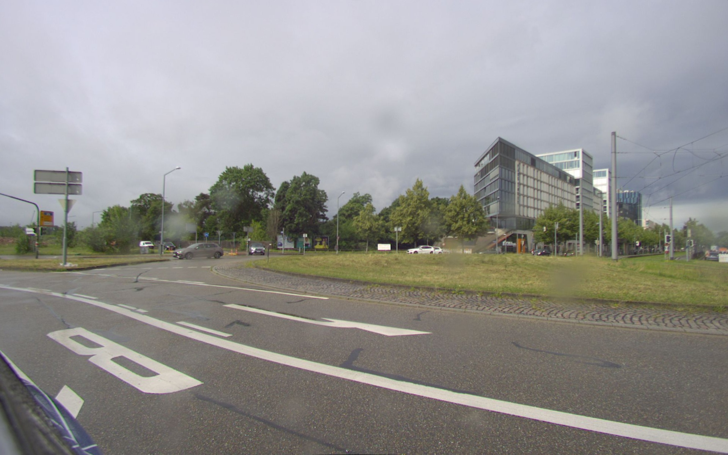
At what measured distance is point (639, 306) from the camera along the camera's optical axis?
7.92m

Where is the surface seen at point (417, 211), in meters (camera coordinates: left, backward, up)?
(-10.59, -67.93, 2.53)

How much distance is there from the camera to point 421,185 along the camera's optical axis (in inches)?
2737

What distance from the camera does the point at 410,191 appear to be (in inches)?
2698

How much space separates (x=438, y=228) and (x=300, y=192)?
2761 centimetres

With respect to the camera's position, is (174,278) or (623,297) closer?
(623,297)

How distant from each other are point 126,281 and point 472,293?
12.8 m

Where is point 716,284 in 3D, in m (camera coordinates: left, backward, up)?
(-11.65, -12.31, -1.85)

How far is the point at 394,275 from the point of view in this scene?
14442mm

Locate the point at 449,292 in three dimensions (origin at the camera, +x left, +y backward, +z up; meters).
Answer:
(-2.40, -9.98, -1.69)

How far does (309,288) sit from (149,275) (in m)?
9.66

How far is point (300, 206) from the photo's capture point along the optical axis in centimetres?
7302

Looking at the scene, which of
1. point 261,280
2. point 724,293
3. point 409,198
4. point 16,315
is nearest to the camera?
point 16,315

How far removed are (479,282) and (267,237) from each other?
232 ft

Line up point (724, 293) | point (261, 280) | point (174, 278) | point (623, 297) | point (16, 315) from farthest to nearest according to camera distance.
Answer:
point (174, 278) > point (261, 280) > point (724, 293) > point (623, 297) > point (16, 315)

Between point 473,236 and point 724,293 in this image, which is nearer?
point 724,293

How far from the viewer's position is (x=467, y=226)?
66.5m

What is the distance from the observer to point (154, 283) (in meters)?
12.9

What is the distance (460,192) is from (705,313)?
64.2 m

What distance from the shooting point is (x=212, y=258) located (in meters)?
34.7

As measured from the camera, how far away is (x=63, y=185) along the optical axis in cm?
1941

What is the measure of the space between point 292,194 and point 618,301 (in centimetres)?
7161

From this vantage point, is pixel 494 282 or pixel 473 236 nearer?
pixel 494 282
